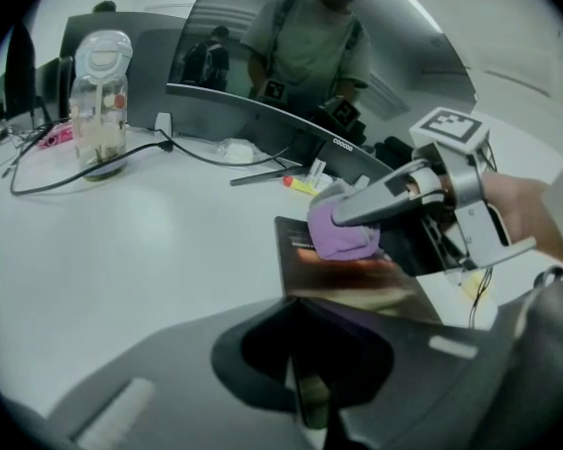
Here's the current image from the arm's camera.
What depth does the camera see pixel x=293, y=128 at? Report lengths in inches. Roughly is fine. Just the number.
10
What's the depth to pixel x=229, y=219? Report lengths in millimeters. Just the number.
164
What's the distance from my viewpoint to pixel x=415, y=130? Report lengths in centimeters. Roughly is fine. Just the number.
10
